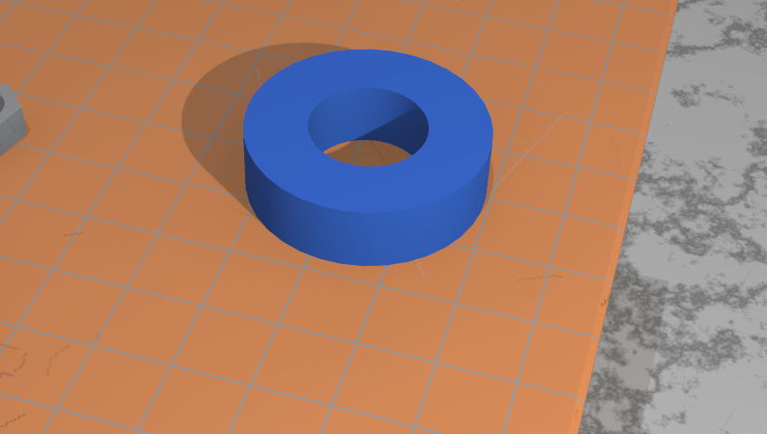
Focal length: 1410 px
Point (147,173) appears at a camera distance of 38.3cm.
A string stretched from point (147,173) to point (285,223) would measure 4.7cm.
The camera sees point (320,70) at a depth of 38.7cm.
The actual distance between point (266,218) and point (403,39) is close to 9.1cm.
